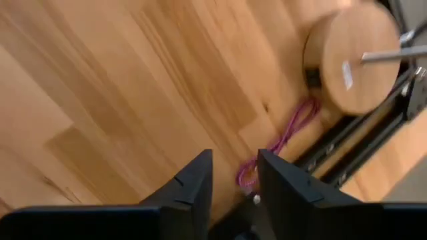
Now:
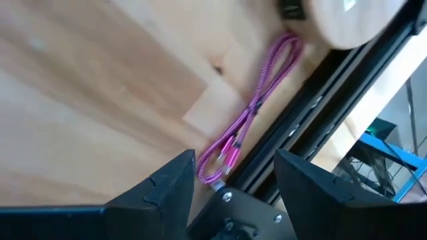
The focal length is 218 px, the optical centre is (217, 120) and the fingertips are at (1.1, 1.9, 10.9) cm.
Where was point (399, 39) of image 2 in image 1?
[394, 121]
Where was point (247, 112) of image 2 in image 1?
[279, 141]
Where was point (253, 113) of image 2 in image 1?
[284, 143]
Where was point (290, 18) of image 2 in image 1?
[312, 86]
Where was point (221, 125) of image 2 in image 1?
[261, 147]
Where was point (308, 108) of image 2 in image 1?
[323, 151]
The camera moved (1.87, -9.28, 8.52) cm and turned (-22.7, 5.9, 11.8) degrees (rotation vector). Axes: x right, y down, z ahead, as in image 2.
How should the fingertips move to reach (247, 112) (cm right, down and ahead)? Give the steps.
Match in image 1: (279, 141)
Lens distortion: small
Without the rotation = (279, 141) rotated by (22.7, -5.9, -11.8) degrees = (252, 42)
Disparity in y = 42 − 112 = -70 px
Pixels from centre = 42 − 120 = -78 px
Depth = (focal length × move down − pixels from centre × move ahead) ÷ disparity = (218 × (-9.28) − (-78) × 8.52) ÷ (-70) = (-2023.04 − (-664.56)) ÷ (-70) = -1358.48 ÷ (-70) = 19.4 cm
Right of the camera = (x − centre x) × depth ÷ focal length = (247 − 217) × 19.4 ÷ 218 = 2.7 cm
Down from the camera = (y − centre y) × depth ÷ focal length = (112 − 120) × 19.4 ÷ 218 = -0.7 cm
Offset = (right, down, depth) − fingertips = (2.7, -0.7, 19.4) − (1.1, 1.9, 10.9) = (1.6, -2.6, 8.5) cm
Is that point where the fingertips would close? no
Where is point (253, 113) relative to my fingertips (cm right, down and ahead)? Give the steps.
Match in image 1: (284, 143)
Lens distortion: small
Without the rotation = (284, 143) rotated by (22.7, -5.9, -11.8) degrees = (257, 43)
Disparity in y = 43 − 113 = -70 px
Pixels from centre = 43 − 120 = -77 px
Depth = (focal length × move down − pixels from centre × move ahead) ÷ disparity = (218 × (-9.28) − (-77) × 8.52) ÷ (-70) = (-2023.04 − (-656.04)) ÷ (-70) = -1367 ÷ (-70) = 19.5 cm
Right of the camera = (x − centre x) × depth ÷ focal length = (253 − 217) × 19.5 ÷ 218 = 3.2 cm
Down from the camera = (y − centre y) × depth ÷ focal length = (113 − 120) × 19.5 ÷ 218 = -0.6 cm
Offset = (right, down, depth) − fingertips = (3.2, -0.6, 19.5) − (1.1, 1.9, 10.9) = (2.1, -2.5, 8.6) cm
Is that point where the fingertips would close? no
